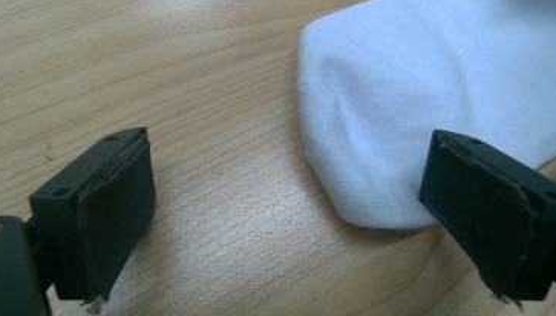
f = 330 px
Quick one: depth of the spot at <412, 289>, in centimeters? Roughly 9.5 cm from the viewpoint.
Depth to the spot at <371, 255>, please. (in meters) Approximately 0.098 m.
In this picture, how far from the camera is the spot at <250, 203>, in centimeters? About 10.1 cm.
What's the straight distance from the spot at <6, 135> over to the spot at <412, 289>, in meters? It's about 0.135 m.
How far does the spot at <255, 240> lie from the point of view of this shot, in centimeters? Approximately 9.7 cm.
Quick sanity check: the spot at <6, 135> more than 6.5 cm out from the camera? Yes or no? Yes
